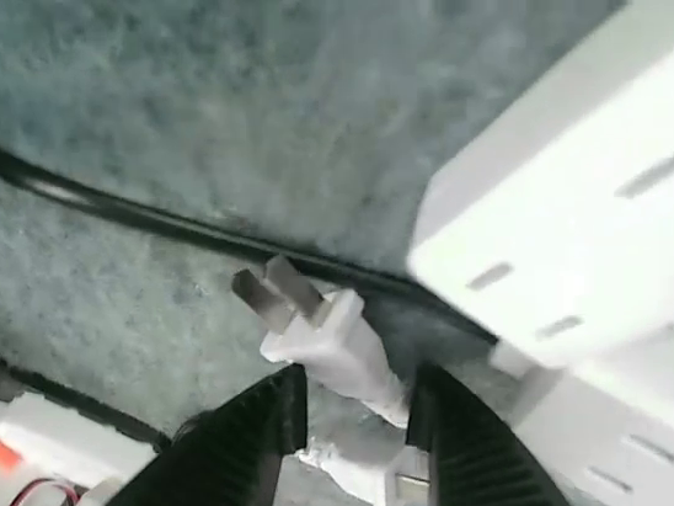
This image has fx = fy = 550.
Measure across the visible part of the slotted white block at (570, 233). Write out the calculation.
Actual size ≈ 4.0 cm
Edge pixels: (570, 53), (570, 363)
Apparent size = 363 − 53 = 310 px
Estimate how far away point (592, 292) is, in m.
0.067
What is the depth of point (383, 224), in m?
0.095
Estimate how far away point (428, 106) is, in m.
0.077
